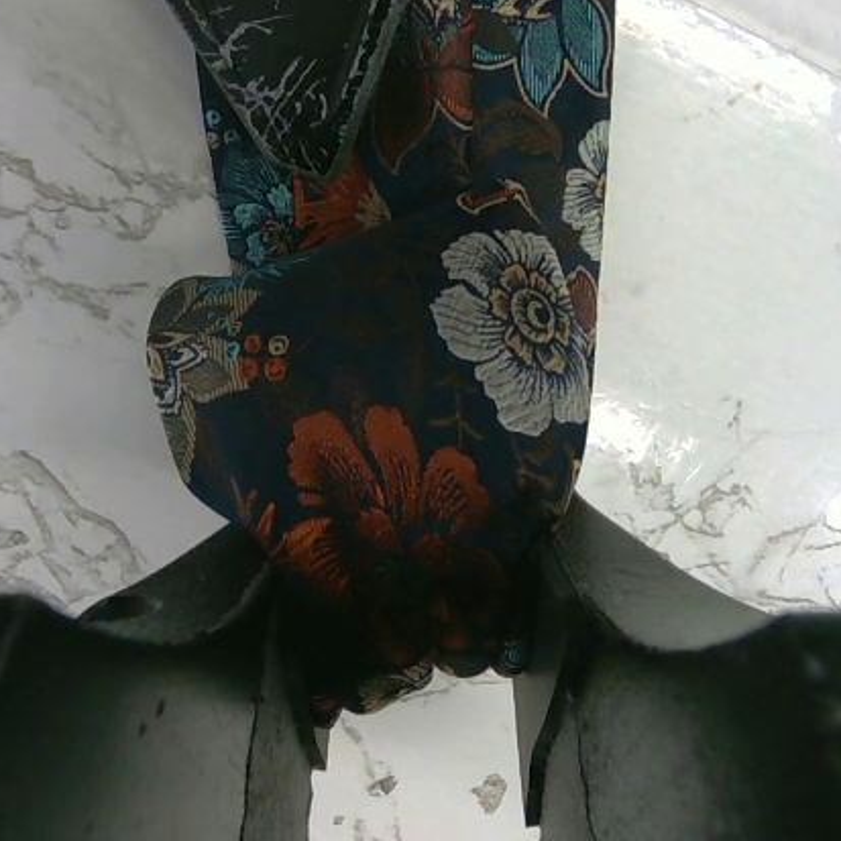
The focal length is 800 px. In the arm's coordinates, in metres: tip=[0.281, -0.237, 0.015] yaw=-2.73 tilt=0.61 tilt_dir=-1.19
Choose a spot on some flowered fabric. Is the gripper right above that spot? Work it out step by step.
Flowered fabric: pixel (375, 394)
Spot straight below the gripper: (426, 455)
Error right in the image ~ -0.006 m
Error up in the image ~ 0.027 m
Image right, in the arm's axes = (cos(yaw), sin(yaw)) = (cos(-2.73), sin(-2.73)) = (-0.916, -0.400)
Image up, in the arm's axes = (-sin(yaw), cos(yaw)) = (0.400, -0.916)
Move = error right * image right + error up * image up = -0.006 * (-0.916, -0.400) + 0.027 * (0.400, -0.916) = (0.016, -0.022) m
Target = tip + move = (0.281, -0.237) + (0.016, -0.022) = (0.297, -0.259) m
Distance to move = sqrt(0.016**2 + (-0.022)**2) = 0.027 m
Lined up (within 0.02 m)? 0.027 >= 0.02, so no
